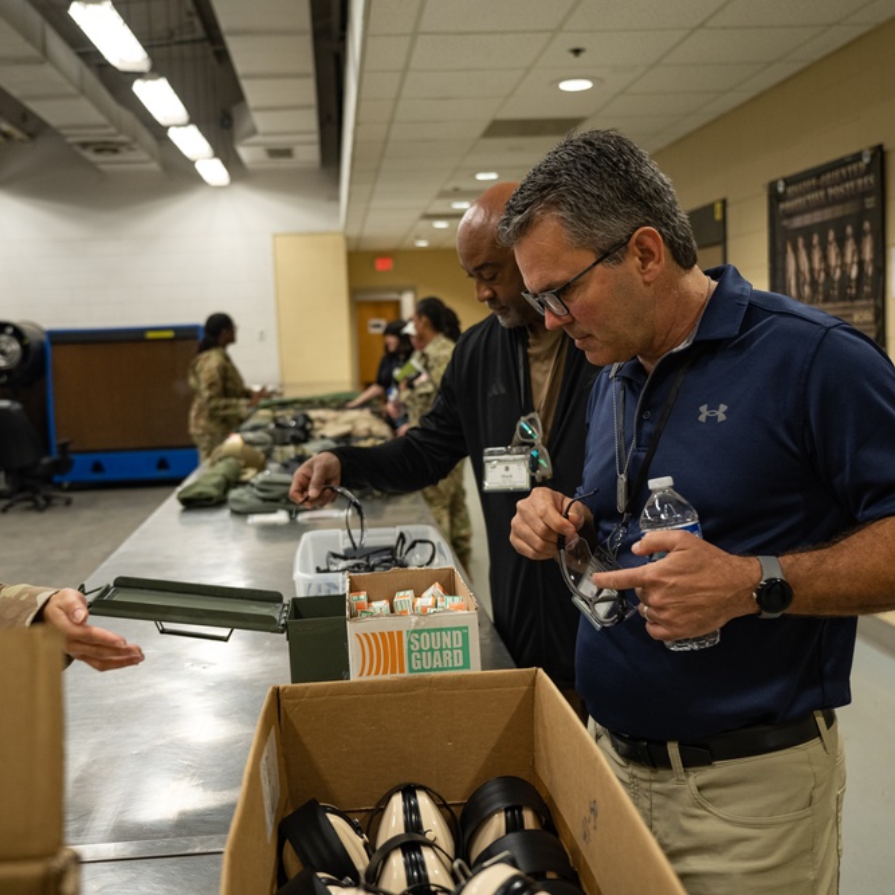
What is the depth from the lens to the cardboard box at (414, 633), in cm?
153.9
